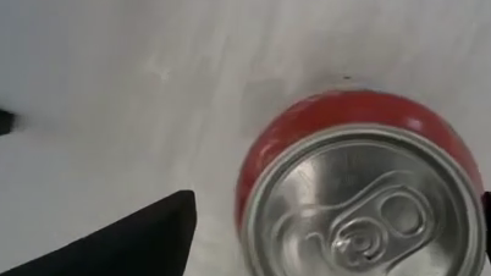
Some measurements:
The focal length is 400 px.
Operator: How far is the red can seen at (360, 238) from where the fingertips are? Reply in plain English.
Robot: The gap between the jaw tips and the red can seen at (360, 238) is about 14 mm.
